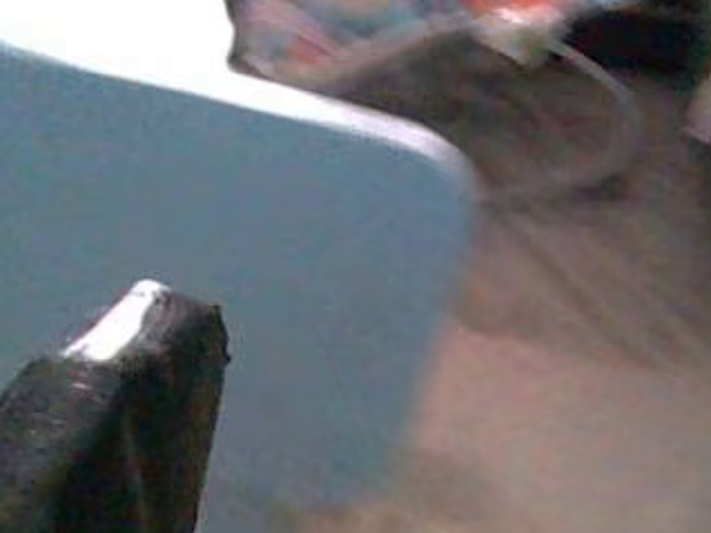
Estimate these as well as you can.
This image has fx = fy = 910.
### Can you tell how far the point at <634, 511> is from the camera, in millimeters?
about 931 millimeters

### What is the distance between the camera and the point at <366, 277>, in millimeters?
about 352 millimeters

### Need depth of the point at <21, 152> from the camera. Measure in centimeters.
about 37 centimeters

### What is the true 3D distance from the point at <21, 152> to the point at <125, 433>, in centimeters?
about 32 centimeters

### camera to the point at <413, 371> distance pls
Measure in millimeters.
about 367 millimeters

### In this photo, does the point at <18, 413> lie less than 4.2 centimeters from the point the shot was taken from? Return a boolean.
false

